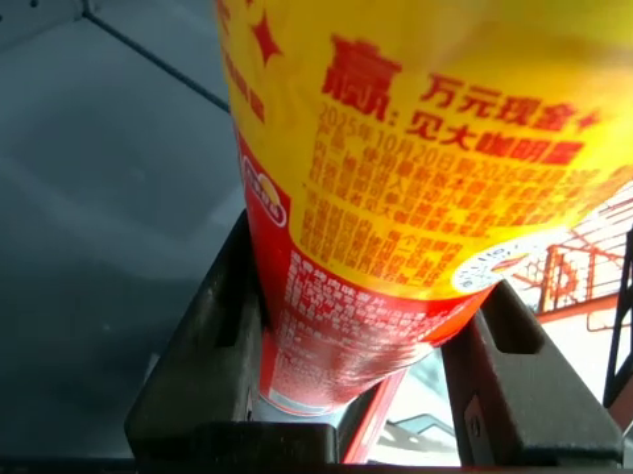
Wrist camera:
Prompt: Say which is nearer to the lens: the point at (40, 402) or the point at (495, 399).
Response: The point at (495, 399).

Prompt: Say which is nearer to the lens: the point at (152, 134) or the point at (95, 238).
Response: The point at (95, 238).

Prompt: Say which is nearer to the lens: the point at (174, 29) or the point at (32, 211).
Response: The point at (32, 211).

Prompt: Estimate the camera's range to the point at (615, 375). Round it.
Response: 50 cm.

